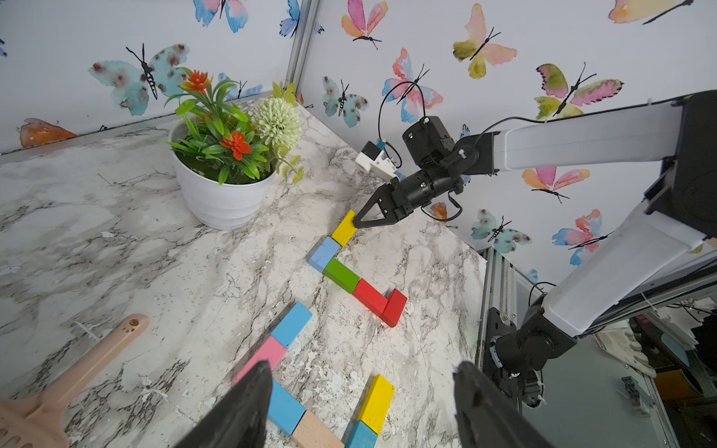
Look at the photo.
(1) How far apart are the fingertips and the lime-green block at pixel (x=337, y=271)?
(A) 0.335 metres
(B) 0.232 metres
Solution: (A)
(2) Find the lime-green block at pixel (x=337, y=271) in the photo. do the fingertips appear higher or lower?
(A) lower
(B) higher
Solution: (A)
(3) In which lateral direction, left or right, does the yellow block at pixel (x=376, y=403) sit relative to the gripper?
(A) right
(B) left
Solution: (A)
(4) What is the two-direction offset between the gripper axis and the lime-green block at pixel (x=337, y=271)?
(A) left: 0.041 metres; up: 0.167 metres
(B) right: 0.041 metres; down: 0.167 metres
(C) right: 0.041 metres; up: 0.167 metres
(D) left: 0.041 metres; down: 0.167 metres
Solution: (D)
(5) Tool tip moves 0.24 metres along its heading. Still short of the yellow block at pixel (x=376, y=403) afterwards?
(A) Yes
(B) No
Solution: (B)
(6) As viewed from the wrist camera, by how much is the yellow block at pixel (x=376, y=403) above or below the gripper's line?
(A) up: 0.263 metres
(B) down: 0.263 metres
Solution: (B)
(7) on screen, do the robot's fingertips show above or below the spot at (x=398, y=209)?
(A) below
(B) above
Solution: (A)
